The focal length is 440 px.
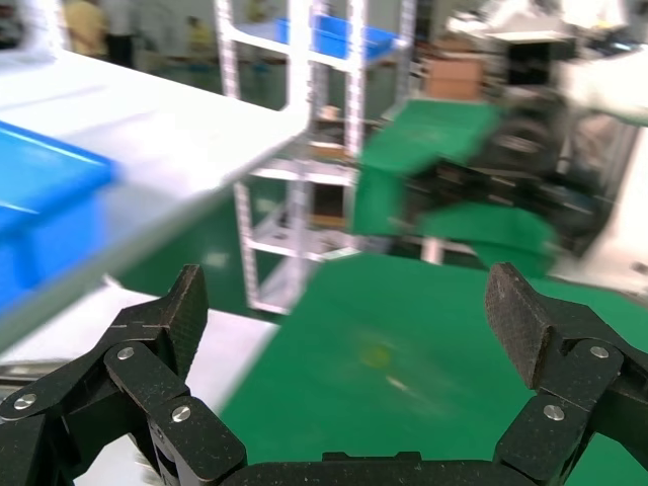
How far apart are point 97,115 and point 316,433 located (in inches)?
19.27

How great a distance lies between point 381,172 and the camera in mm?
1424

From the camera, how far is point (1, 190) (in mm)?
337

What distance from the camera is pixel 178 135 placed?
0.563 m

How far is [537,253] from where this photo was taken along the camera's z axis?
1.381 meters

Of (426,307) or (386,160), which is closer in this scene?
(426,307)

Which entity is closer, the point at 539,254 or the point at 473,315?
the point at 473,315

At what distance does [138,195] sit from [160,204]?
32 millimetres

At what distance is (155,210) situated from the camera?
1.294ft

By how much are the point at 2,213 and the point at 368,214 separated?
1319 mm

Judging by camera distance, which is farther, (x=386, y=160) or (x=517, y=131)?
(x=386, y=160)

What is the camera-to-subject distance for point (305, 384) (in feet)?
1.858

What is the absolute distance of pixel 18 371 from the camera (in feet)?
2.227

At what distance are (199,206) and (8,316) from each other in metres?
0.196

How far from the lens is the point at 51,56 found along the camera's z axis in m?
0.697

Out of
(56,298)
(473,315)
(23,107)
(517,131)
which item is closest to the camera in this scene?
(56,298)

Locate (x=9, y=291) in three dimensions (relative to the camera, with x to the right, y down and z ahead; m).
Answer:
(-0.184, 0.028, 0.251)

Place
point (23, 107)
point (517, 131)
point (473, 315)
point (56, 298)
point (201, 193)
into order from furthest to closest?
point (473, 315)
point (23, 107)
point (201, 193)
point (517, 131)
point (56, 298)

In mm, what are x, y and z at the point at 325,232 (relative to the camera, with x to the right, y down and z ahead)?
(5, -44, 1866)

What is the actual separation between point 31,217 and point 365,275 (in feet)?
1.979

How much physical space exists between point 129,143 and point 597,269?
6.313ft

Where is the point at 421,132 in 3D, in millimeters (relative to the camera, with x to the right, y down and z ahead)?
(384, -437, 1750)

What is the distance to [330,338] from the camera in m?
0.644
